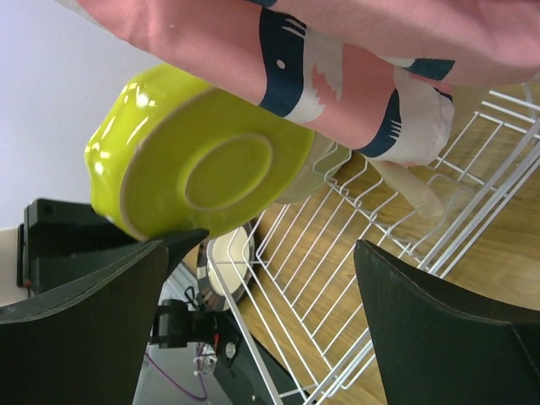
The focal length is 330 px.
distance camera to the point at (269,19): 11.4 centimetres
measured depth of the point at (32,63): 66.3 centimetres
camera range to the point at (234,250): 69.7 centimetres
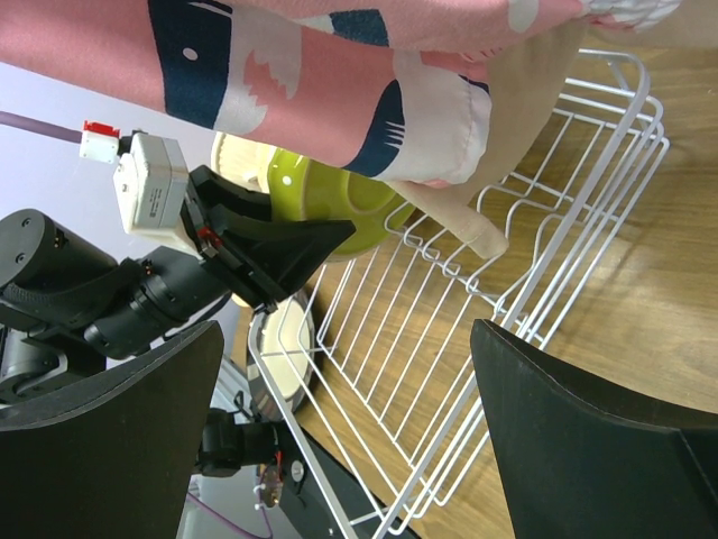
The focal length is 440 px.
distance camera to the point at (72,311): 27.9 centimetres
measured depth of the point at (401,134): 14.6 centimetres
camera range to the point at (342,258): 42.0 centimetres
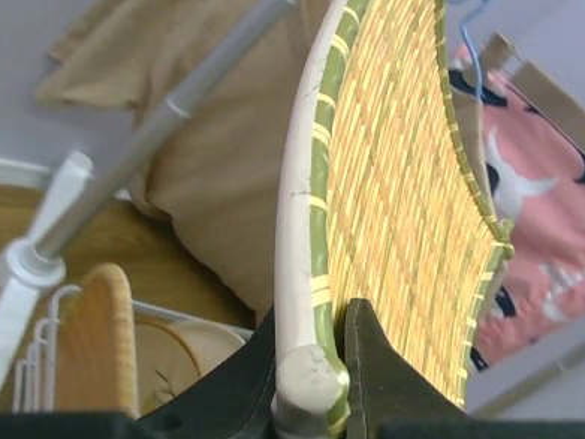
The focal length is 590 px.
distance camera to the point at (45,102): 61.8 centimetres
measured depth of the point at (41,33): 57.9 centimetres
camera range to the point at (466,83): 57.2 centimetres
